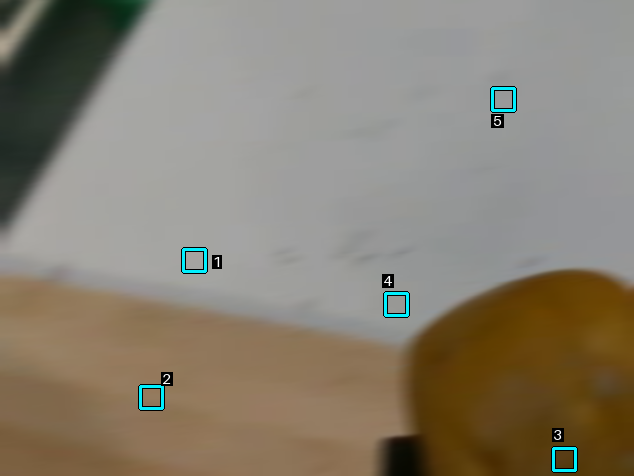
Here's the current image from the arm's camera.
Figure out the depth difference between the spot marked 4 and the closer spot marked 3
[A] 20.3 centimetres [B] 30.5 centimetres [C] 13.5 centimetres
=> B
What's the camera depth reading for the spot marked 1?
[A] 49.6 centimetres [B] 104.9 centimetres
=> A
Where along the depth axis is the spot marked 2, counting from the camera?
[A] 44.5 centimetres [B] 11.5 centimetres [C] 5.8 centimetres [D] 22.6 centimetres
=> A
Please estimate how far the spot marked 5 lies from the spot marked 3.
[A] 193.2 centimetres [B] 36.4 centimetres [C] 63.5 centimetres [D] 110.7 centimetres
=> B
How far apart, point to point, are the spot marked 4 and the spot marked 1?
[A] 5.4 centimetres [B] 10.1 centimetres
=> B
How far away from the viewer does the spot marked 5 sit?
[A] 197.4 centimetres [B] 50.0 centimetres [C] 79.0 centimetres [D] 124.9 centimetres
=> B
